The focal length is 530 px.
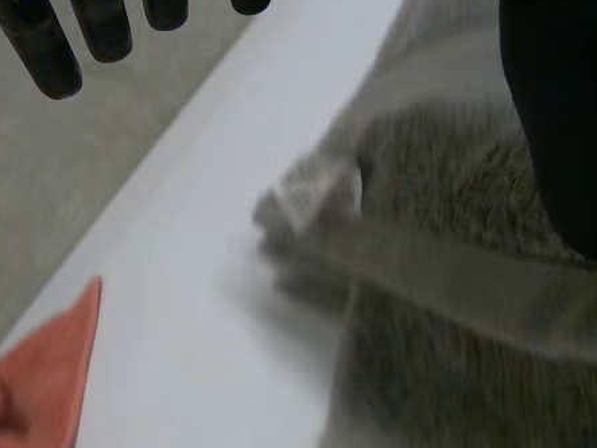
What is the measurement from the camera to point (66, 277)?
0.551 meters

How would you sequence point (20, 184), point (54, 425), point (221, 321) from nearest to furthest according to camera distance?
point (221, 321) < point (54, 425) < point (20, 184)

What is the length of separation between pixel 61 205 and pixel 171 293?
0.367 m

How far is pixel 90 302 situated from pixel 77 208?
0.266 metres

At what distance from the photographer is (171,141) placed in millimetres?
584

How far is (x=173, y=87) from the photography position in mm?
658

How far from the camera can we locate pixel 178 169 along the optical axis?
0.482 metres

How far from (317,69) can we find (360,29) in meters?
0.039

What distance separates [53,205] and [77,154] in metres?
0.067

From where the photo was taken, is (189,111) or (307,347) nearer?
(307,347)

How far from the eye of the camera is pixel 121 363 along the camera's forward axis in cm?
30.3

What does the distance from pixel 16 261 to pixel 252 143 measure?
1.252 feet

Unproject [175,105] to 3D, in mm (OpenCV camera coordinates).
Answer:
(-156, -150, 663)

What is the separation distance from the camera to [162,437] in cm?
22.8

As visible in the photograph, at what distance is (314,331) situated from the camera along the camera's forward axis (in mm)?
201

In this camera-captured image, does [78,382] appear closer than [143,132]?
Yes

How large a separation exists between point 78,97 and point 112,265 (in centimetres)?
26.8

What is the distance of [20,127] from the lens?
1.899 feet

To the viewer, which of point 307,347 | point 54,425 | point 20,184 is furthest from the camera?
point 20,184

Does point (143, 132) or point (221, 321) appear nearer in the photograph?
point (221, 321)

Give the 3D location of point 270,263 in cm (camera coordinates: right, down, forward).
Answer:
(-1.4, 1.9, 25.4)

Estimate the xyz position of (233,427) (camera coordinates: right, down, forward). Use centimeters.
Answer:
(-2.4, 7.6, 19.9)

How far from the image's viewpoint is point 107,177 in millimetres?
633
